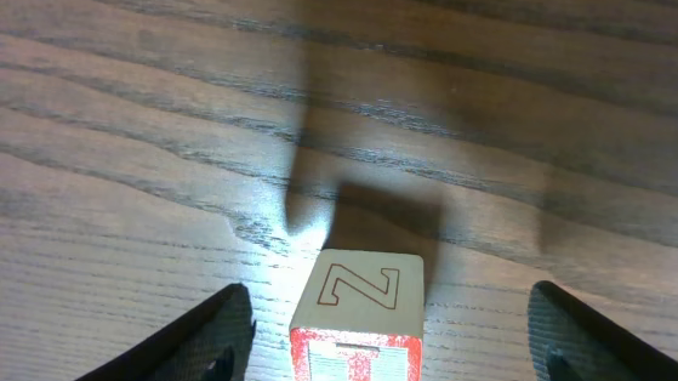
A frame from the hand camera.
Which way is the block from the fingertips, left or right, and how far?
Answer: left by 6 millimeters
